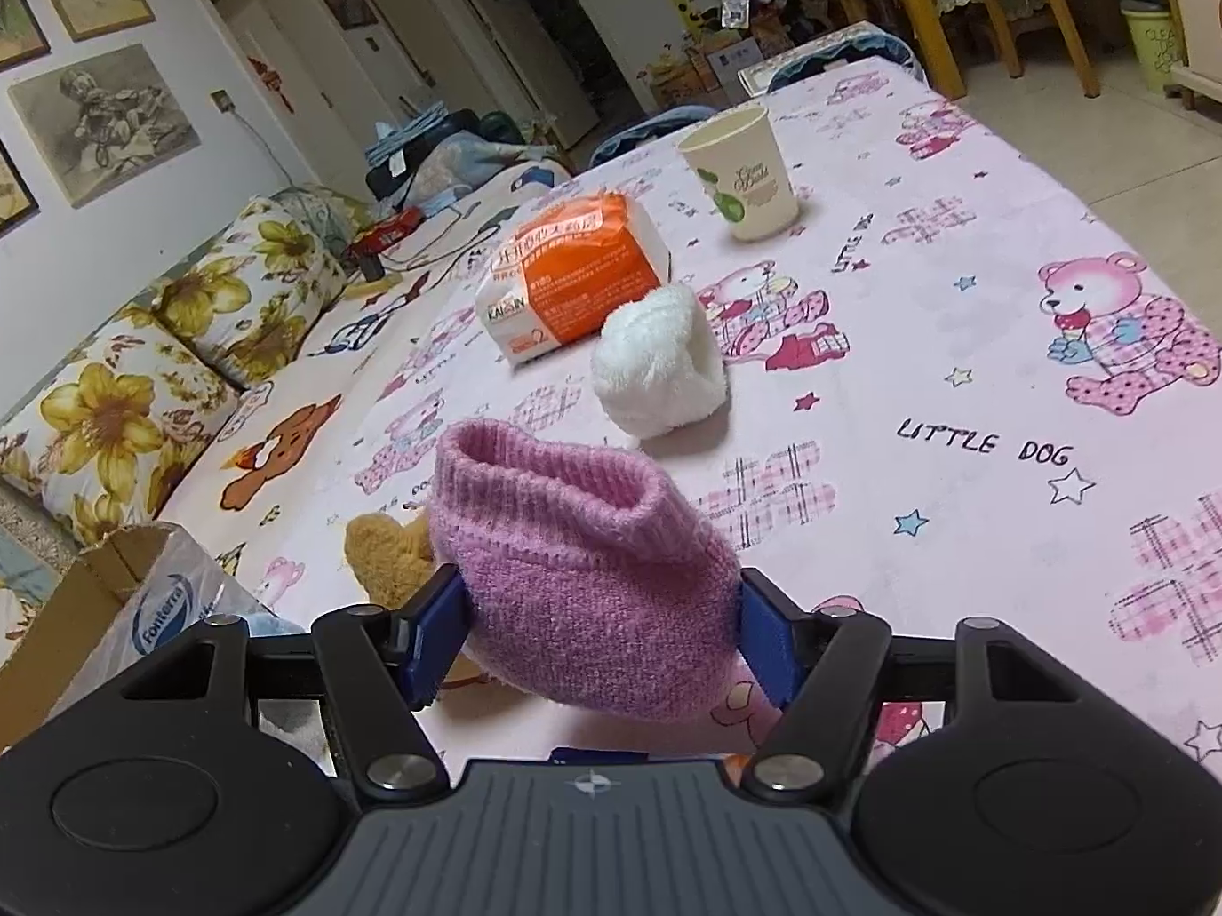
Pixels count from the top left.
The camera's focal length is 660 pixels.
Q: If a point cloud filter discards everything beyond a cutoff distance, which of the paper cup or the ribbed pink knitted sock at (603, 589) could survive while the other is cut?
A: The ribbed pink knitted sock.
Q: Suppose we store range-from-camera for the ribbed pink knitted sock at (603, 589) and the paper cup. Which gets the maximum of the two ranges, the ribbed pink knitted sock at (603, 589) or the paper cup?
A: The paper cup.
Q: If the image is covered over from the top downward, is the ribbed pink knitted sock at (603, 589) hidden before the paper cup?
A: No.
